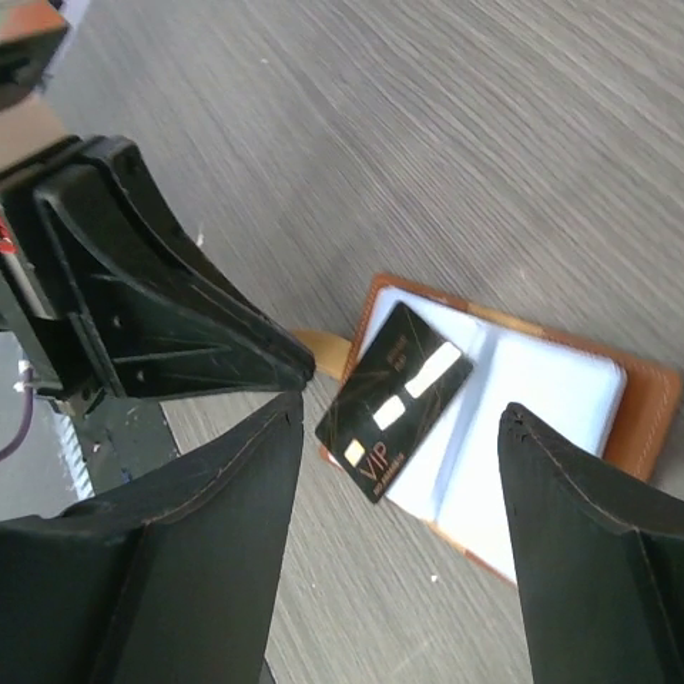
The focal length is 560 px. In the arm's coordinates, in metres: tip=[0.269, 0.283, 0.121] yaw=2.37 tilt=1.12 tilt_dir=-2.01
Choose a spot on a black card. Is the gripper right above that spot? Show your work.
Black card: pixel (411, 371)
Going straight down, the gripper lands at: (541, 415)
Error right in the image ≈ -0.057 m
Error up in the image ≈ 0.020 m
Image right, in the arm's axes = (cos(yaw), sin(yaw)) = (cos(2.37), sin(2.37)) = (-0.717, 0.697)
Image up, in the arm's axes = (-sin(yaw), cos(yaw)) = (-0.697, -0.717)
Move = error right × image right + error up × image up = -0.057 × (-0.717, 0.697) + 0.020 × (-0.697, -0.717) = (0.027, -0.054) m
Target = tip + move = (0.269, 0.283) + (0.027, -0.054) = (0.296, 0.229) m
Length of the move = √(0.027² + (-0.054)²) = 0.060 m
Lined up (within 0.02 m)? 0.060 ≥ 0.02, so no
